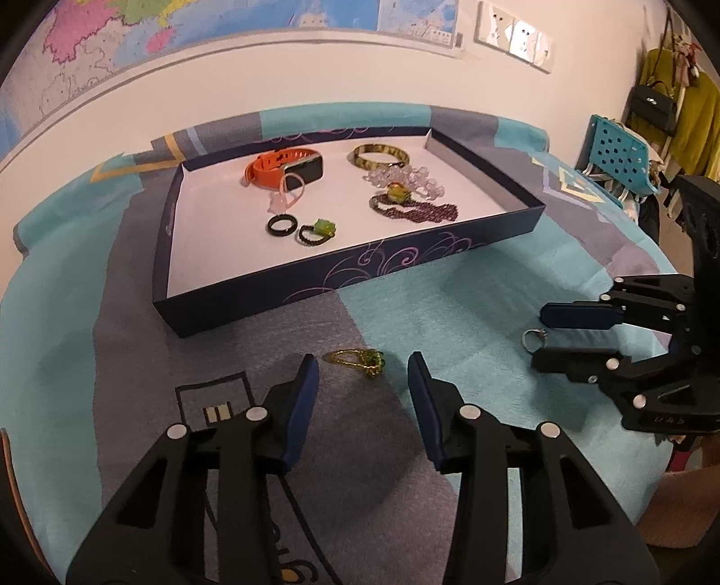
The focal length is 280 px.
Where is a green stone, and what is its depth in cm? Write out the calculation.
Position in the image: (357, 360)
Edges: (336, 350), (384, 368)
Apparent size = √((384 - 336)² + (368 - 350)²) = 51 px
Actual size ≈ 2.6 cm
Distance = focal length · actual size / apparent size = 280 · 2.6 / 51 = 14.3 cm
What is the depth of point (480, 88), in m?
0.365
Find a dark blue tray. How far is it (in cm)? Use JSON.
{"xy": [341, 274], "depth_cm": 15.2}
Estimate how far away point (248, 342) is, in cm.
13.4
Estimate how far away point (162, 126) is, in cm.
23.0
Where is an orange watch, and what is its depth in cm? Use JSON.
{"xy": [288, 166], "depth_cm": 20.6}
